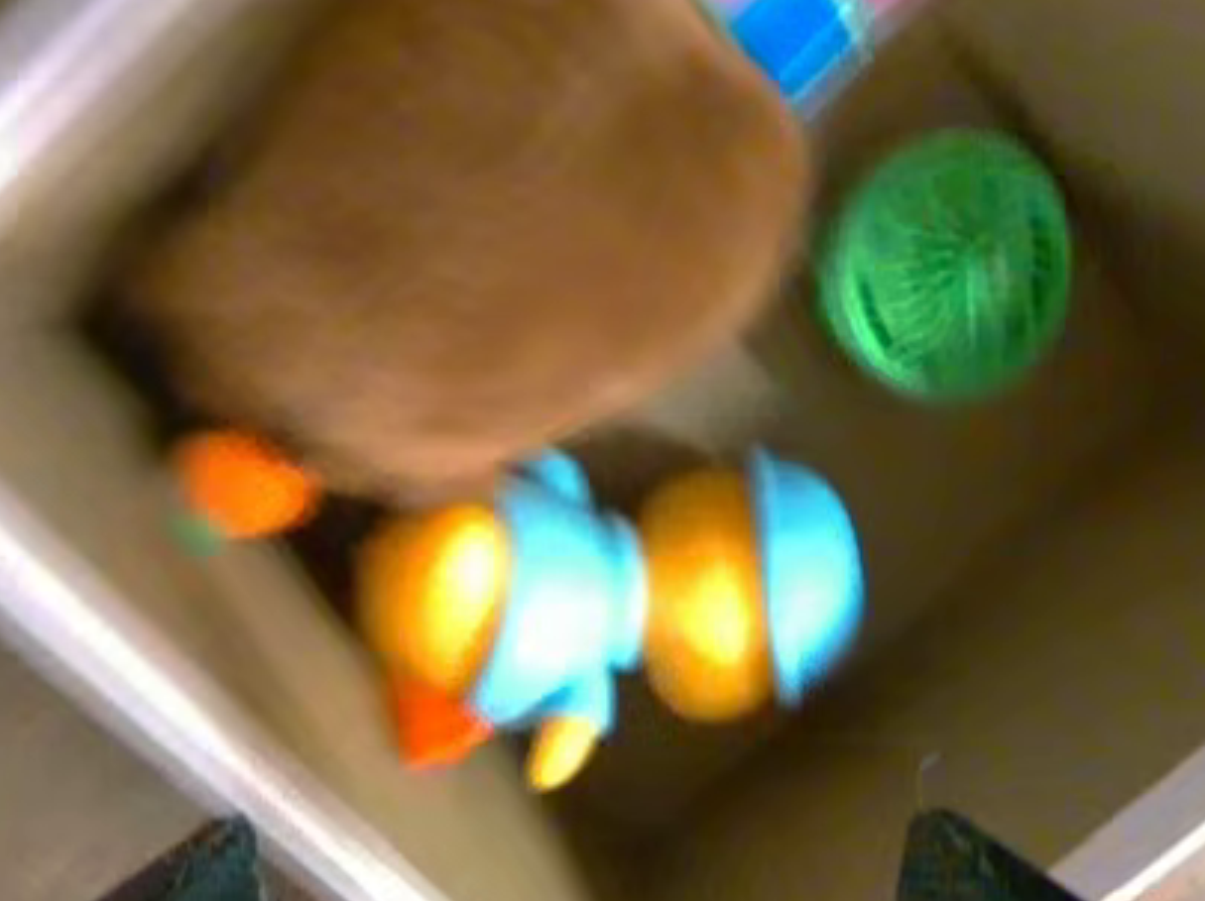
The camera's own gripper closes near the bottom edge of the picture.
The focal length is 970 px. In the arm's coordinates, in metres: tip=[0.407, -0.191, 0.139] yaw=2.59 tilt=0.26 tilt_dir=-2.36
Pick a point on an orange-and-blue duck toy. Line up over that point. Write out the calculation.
Orange-and-blue duck toy: pixel (525, 596)
Spot straight below the gripper: (559, 600)
Gap right in the image: about -0.006 m
Gap up in the image: about 0.001 m
Image right, in the arm's axes = (cos(yaw), sin(yaw)) = (cos(2.59), sin(2.59)) = (-0.852, 0.524)
Image up, in the arm's axes = (-sin(yaw), cos(yaw)) = (-0.524, -0.852)
Move = gap right * image right + gap up * image up = -0.006 * (-0.852, 0.524) + 0.001 * (-0.524, -0.852) = (0.005, -0.004) m
New position = tip + move = (0.407, -0.191) + (0.005, -0.004) = (0.412, -0.195) m
Distance to move = sqrt(0.005^2 + (-0.004)^2) = 0.006 m
Lined up before moving (within 0.02 m)? 0.006 < 0.02, so yes
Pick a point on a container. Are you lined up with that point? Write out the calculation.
Container: pixel (1179, 536)
Spot straight below the gripper: (559, 600)
Gap right in the image: about 0.130 m
Gap up in the image: about 0.010 m
Image right, in the arm's axes = (cos(yaw), sin(yaw)) = (cos(2.59), sin(2.59)) = (-0.852, 0.524)
Image up, in the arm's axes = (-sin(yaw), cos(yaw)) = (-0.524, -0.852)
Move = gap right * image right + gap up * image up = 0.130 * (-0.852, 0.524) + 0.010 * (-0.524, -0.852) = (-0.116, 0.060) m
New position = tip + move = (0.407, -0.191) + (-0.116, 0.060) = (0.291, -0.131) m
Distance to move = sqrt((-0.116)^2 + 0.060^2) = 0.131 m
Lined up (within 0.02 m)? 0.131 >= 0.02, so no
